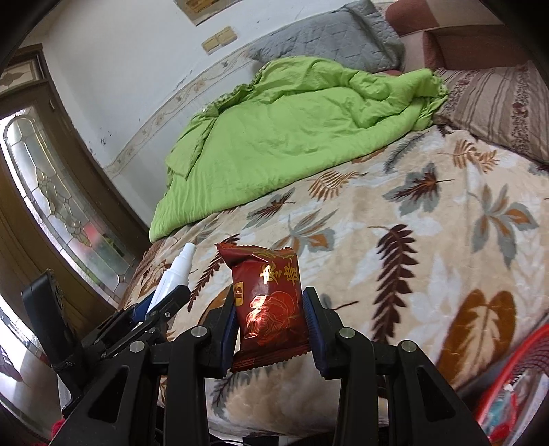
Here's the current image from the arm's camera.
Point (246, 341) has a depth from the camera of 9 centimeters.
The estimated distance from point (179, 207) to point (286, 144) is 45 centimeters.
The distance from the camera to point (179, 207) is 75 centimeters.
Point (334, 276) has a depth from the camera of 28 centimeters.
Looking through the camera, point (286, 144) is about 64 centimeters away.
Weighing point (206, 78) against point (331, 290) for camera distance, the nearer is point (331, 290).
